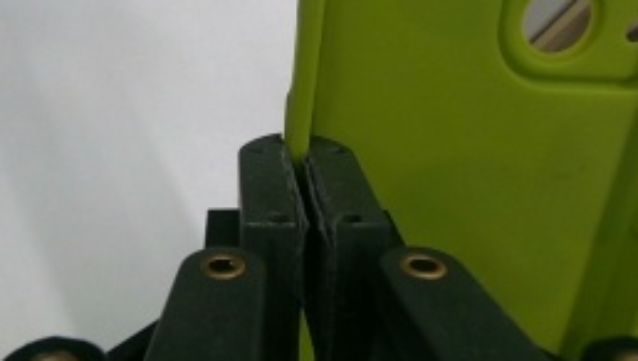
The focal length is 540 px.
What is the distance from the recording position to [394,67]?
0.104m

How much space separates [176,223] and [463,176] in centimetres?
16.7

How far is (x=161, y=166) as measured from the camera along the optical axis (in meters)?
0.261

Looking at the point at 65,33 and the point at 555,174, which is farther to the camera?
the point at 65,33

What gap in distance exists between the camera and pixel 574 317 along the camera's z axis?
138 millimetres

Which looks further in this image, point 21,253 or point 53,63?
point 53,63

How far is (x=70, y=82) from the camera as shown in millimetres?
262

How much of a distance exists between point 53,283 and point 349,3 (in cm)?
18.0

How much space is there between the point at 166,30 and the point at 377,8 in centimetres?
23.6

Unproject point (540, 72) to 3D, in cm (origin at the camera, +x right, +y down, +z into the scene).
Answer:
(4.2, -2.1, 10.8)

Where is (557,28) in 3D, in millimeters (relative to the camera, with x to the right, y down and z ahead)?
(580, -376, 1385)

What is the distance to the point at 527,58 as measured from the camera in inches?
4.18

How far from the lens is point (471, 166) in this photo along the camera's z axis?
115mm

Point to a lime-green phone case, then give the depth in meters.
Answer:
[488,100], 0.107 meters

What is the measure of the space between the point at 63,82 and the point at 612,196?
0.244 m

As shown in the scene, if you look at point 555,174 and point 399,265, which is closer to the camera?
point 399,265

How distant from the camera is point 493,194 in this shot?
0.388 feet

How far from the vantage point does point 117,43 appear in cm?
28.7
